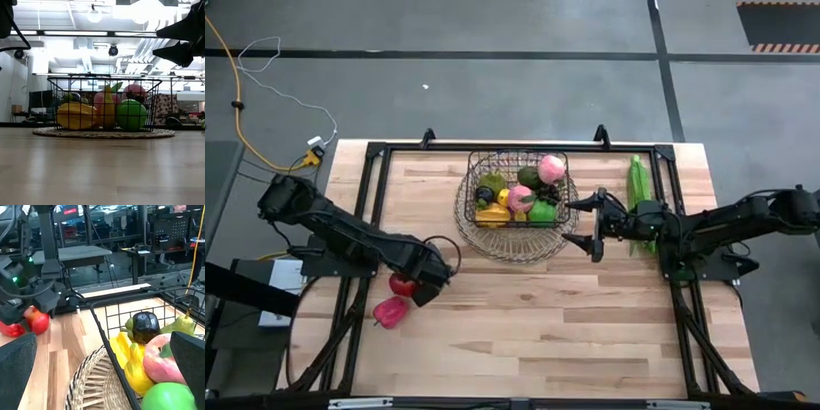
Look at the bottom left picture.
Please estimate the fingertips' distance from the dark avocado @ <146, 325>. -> about 9.5 inches
